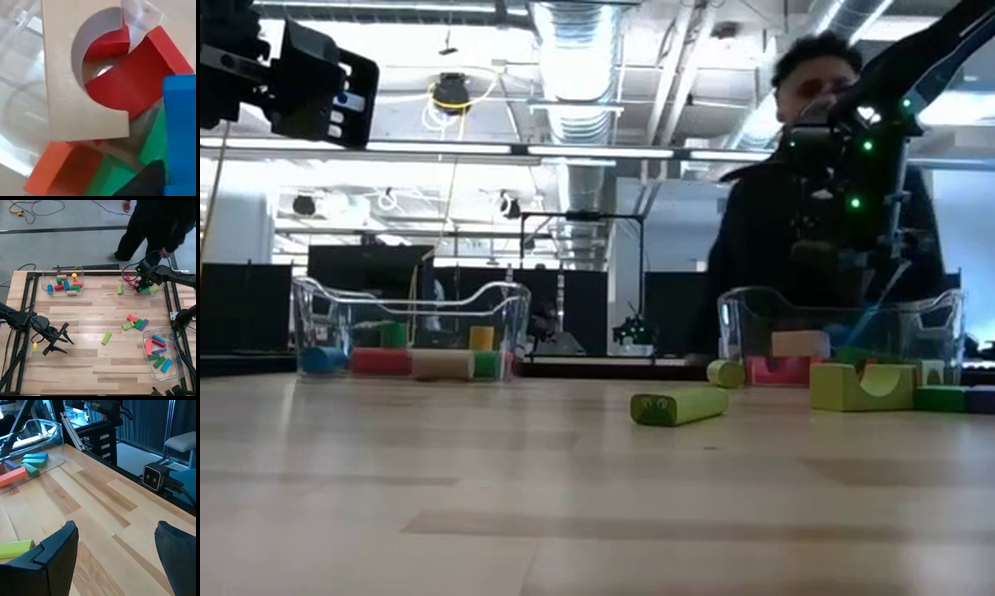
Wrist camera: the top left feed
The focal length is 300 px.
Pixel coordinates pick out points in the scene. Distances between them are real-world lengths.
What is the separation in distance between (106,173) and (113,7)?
7.9cm

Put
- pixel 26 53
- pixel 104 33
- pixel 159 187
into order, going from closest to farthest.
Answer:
pixel 159 187 < pixel 104 33 < pixel 26 53

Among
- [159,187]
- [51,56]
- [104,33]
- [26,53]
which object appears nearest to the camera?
[159,187]

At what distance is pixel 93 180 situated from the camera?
155mm

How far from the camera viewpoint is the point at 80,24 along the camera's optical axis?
5.84 inches

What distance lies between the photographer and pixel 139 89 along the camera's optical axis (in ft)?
0.561

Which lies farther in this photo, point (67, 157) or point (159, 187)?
point (67, 157)

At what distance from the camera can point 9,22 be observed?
19.1cm

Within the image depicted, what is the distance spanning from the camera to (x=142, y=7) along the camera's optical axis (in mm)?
187

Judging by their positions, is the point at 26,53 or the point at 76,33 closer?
the point at 76,33

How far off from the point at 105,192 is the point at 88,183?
2.1 cm

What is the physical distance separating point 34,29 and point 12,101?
0.138 ft

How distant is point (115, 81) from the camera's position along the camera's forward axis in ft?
0.568

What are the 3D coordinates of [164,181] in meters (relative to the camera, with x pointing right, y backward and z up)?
(0.020, -0.088, -0.025)

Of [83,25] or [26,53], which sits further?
[26,53]

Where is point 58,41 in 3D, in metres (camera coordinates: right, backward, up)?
(-0.016, -0.146, 0.024)

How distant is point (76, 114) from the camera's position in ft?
0.455

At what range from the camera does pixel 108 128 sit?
0.136 metres

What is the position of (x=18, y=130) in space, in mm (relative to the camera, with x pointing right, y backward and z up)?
(-42, -186, -19)

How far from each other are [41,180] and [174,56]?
0.095 m

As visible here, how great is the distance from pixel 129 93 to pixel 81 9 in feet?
0.163

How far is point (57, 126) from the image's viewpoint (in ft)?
0.454
